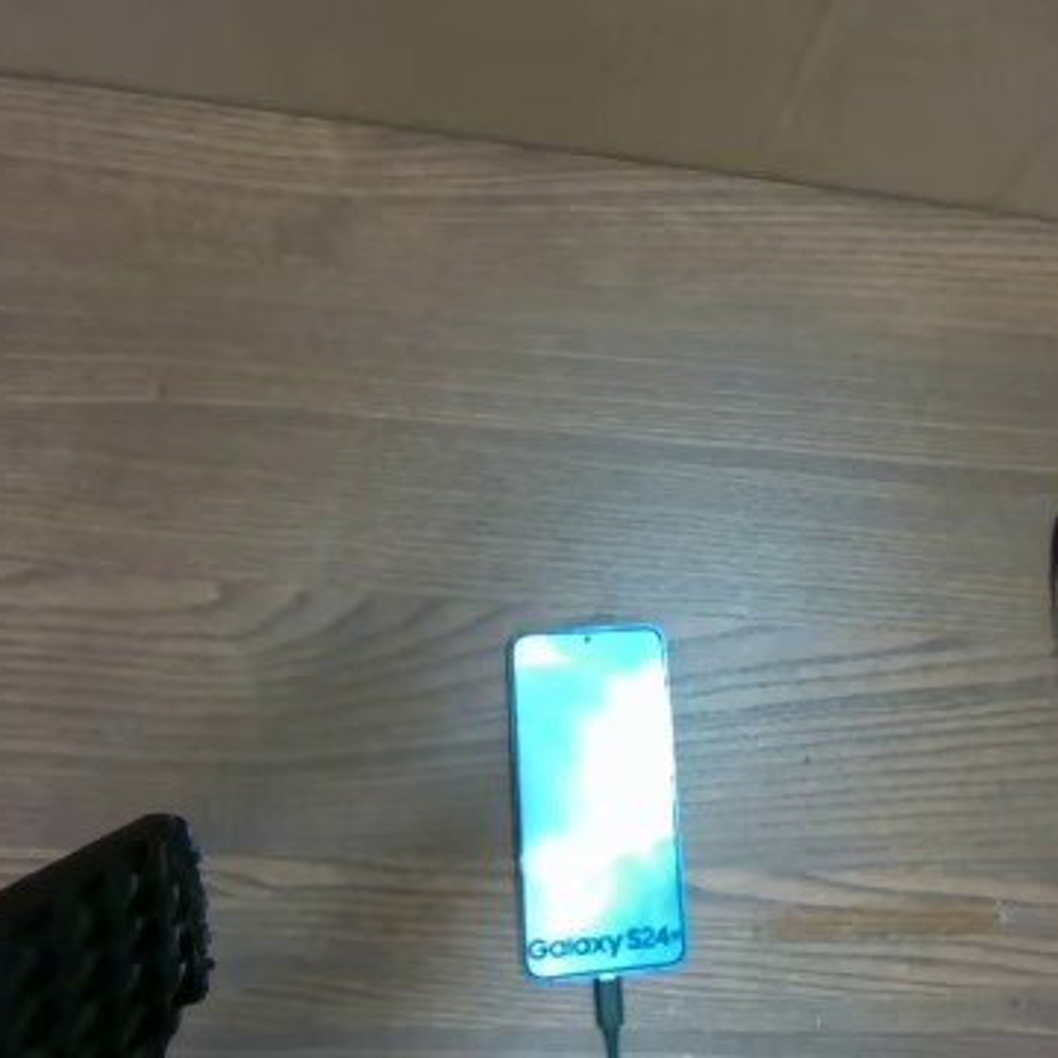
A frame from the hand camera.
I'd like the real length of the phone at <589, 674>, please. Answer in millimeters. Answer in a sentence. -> Tip to tip, the phone at <589, 674> measures about 158 mm.
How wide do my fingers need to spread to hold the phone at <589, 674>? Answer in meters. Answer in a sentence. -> The phone at <589, 674> has a width of 0.075 m.
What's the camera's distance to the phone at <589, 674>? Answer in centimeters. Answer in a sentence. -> The phone at <589, 674> appears at a camera distance of 46.4 cm.
